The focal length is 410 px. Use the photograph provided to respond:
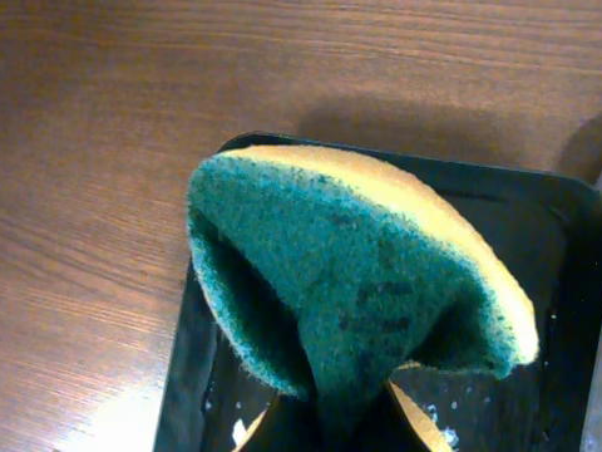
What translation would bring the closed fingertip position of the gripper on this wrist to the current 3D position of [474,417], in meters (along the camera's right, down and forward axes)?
(0.081, 0.065, 0.106)

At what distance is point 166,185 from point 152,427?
0.153 metres

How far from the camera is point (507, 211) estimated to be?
20.4 cm

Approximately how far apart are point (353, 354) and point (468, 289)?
23mm

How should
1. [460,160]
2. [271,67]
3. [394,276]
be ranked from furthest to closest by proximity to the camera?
[271,67]
[460,160]
[394,276]

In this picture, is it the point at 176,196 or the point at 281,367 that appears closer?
the point at 281,367

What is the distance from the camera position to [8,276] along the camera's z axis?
312 mm

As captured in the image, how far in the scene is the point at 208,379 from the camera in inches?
9.82

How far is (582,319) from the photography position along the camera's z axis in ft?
0.571

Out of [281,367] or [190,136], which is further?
[190,136]

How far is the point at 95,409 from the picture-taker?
0.906ft

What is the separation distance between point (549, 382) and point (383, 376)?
0.540ft

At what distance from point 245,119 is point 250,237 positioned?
0.655ft

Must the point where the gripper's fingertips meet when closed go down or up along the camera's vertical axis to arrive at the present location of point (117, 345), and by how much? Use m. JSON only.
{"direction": "down", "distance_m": 0.044}

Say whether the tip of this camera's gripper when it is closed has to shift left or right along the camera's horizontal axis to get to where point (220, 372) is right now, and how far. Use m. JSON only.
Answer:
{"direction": "left", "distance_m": 0.056}

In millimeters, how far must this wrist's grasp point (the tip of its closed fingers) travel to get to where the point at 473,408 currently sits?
147

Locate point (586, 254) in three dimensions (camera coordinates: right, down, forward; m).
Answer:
(0.135, 0.013, 0.179)

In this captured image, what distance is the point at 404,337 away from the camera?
7.1 centimetres

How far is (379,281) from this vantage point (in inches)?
2.76

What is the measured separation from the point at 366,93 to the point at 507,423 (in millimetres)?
196

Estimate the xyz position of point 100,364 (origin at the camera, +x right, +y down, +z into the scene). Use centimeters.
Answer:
(-13.0, 9.1, 27.9)

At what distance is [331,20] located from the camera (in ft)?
0.831

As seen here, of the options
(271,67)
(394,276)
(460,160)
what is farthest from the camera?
(271,67)

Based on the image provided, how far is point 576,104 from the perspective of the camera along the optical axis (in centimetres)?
20.2

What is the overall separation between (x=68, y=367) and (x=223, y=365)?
0.116 m

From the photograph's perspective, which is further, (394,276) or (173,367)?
(173,367)

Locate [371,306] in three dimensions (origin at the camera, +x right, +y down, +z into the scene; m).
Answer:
(0.013, 0.014, 0.071)
